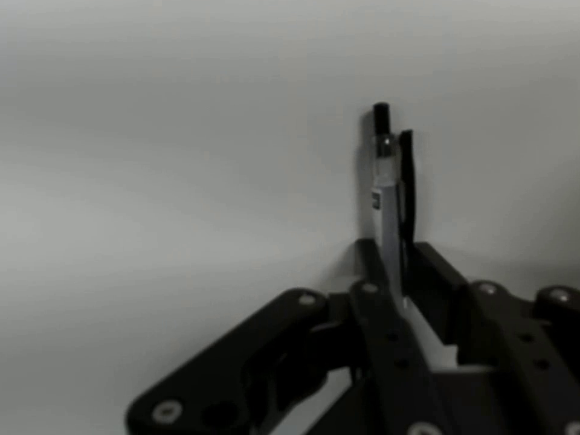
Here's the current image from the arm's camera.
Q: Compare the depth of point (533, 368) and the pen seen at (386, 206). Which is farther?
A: The pen seen at (386, 206)
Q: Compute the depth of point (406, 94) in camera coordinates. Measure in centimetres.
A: 15cm
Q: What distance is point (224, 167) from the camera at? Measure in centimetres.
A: 16cm
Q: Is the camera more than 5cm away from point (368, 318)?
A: Yes
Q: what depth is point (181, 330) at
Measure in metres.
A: 0.19m
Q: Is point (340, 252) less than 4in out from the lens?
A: No
